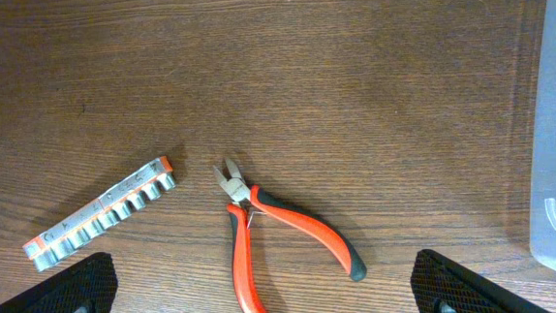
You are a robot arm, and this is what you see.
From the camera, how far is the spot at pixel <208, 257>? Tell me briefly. It's about 20.6 centimetres away.
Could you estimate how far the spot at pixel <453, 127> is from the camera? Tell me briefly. It's 19.0 centimetres away.
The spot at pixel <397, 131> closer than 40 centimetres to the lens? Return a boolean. true
